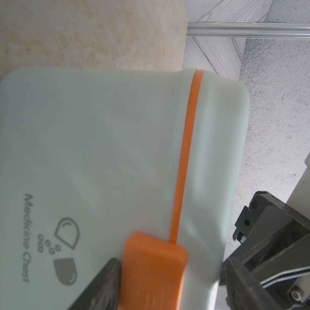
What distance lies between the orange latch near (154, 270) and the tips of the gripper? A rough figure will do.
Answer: 2 cm
